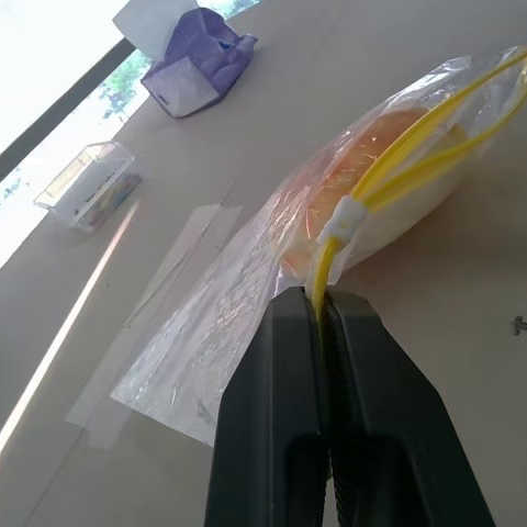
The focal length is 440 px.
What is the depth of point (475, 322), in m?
0.155
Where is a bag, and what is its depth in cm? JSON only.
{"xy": [426, 118], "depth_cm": 11.3}
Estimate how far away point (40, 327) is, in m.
0.384
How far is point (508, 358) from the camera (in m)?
0.141
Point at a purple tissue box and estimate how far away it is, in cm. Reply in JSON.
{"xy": [206, 55], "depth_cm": 47.2}
